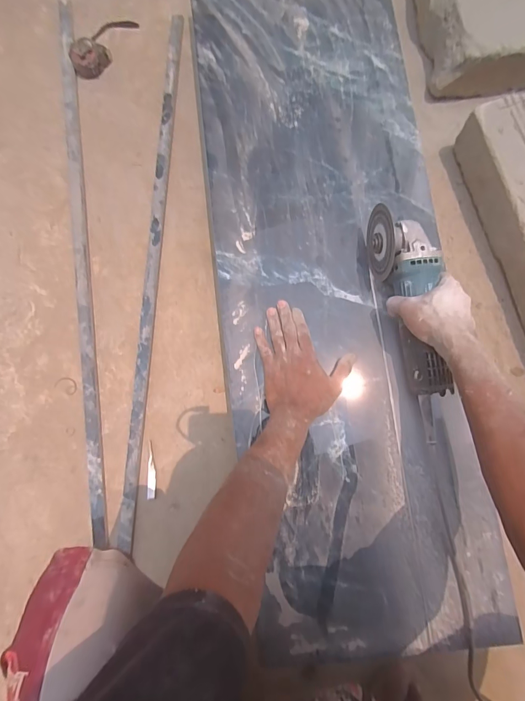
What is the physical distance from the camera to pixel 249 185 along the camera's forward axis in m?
0.620

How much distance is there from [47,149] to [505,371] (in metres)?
0.996

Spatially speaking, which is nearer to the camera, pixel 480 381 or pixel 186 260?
pixel 480 381

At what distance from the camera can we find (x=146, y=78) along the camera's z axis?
0.784 m

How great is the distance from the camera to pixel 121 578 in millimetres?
308

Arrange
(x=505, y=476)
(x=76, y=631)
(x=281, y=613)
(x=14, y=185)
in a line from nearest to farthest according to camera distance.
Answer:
1. (x=76, y=631)
2. (x=505, y=476)
3. (x=281, y=613)
4. (x=14, y=185)

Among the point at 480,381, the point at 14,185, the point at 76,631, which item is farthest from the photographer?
the point at 14,185

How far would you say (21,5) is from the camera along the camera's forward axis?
0.828 meters

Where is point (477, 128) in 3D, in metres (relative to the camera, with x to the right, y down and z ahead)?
(0.364, -0.375, 0.634)

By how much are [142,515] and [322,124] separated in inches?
29.05

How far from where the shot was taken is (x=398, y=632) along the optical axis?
1.687ft

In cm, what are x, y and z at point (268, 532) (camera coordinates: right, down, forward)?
(0.6, 17.5, 35.9)

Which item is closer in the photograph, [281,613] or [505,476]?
[505,476]

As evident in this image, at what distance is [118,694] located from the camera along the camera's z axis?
0.187 m

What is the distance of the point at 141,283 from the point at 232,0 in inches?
20.99

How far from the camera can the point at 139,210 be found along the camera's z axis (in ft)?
2.484

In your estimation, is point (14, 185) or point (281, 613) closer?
point (281, 613)

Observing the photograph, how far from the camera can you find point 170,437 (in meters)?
0.680

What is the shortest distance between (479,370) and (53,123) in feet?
3.015

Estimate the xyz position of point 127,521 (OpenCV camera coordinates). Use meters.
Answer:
(-0.236, 0.298, 0.654)

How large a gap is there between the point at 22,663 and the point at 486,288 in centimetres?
78.6

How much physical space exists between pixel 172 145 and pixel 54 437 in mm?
616

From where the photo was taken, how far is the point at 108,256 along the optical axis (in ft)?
2.422
